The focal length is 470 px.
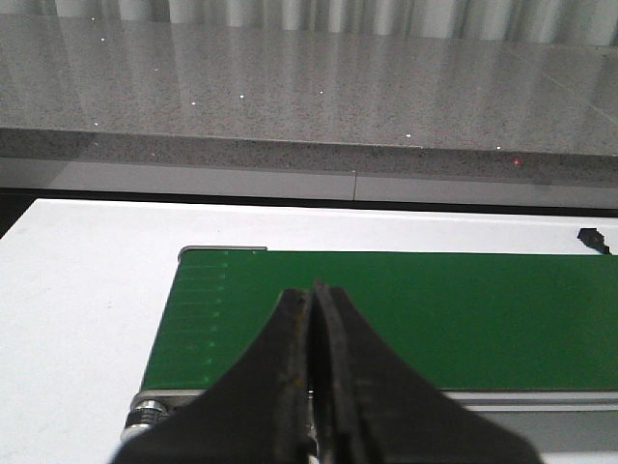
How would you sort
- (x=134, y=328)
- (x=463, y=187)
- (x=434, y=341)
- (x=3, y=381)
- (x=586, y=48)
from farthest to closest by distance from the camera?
1. (x=586, y=48)
2. (x=463, y=187)
3. (x=134, y=328)
4. (x=3, y=381)
5. (x=434, y=341)

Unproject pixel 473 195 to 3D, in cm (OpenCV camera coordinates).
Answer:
(21.9, -2.0, 63.5)

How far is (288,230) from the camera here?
1.931 ft

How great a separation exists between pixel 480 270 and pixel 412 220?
0.627 ft

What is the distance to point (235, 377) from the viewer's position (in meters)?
0.076

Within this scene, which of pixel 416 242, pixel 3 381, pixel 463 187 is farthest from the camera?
pixel 463 187

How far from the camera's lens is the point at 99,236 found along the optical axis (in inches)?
22.11

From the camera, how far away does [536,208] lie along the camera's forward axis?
2.124ft

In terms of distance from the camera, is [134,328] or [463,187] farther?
[463,187]

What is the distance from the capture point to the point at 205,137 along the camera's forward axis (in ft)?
1.905

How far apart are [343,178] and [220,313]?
0.295 meters

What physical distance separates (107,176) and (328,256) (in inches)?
13.46

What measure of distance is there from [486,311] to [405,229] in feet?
0.728

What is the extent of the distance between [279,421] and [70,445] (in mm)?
362

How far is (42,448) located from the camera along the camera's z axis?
344mm

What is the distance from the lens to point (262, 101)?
2.294 feet

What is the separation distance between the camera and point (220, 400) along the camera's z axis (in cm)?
6.8

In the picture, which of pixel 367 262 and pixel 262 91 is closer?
pixel 367 262

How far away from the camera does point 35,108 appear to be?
63.1cm

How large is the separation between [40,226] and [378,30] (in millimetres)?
861

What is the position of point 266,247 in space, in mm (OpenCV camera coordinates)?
(-41, 35, 444)

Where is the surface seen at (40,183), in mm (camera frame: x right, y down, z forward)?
(-353, -36, 624)

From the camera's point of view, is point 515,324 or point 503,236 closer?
point 515,324
